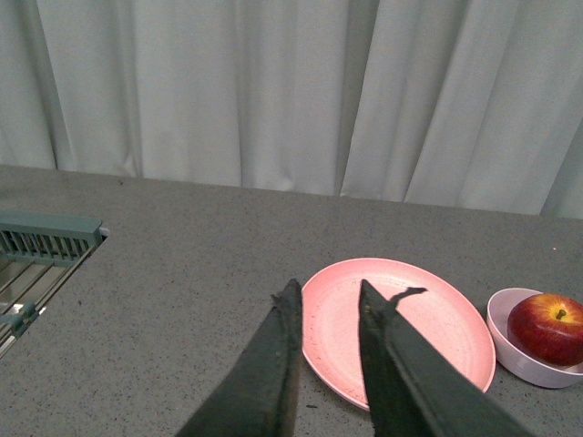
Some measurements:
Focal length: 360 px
Prompt: Of the grey-green slatted rack near <42, 241> and the plate near <428, 314>, which sits deeper in the scene?
Response: grey-green slatted rack

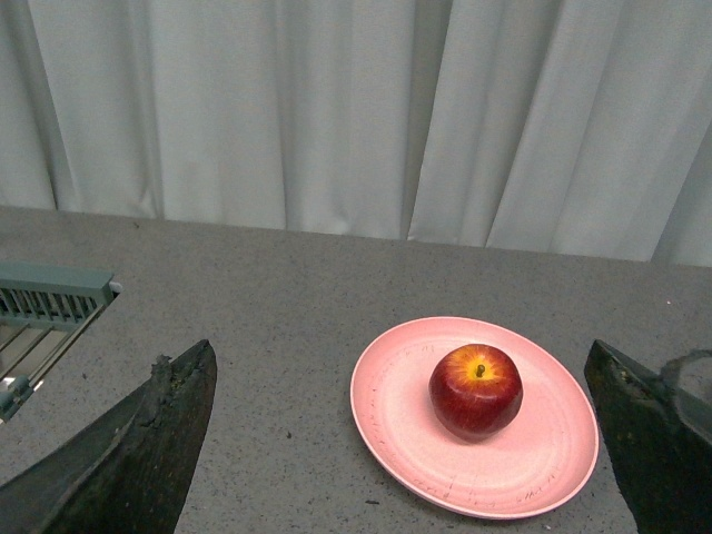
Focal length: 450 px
Prompt: Of point <553, 423> and point <278, 334>, which sits deeper in the scene?
Response: point <278, 334>

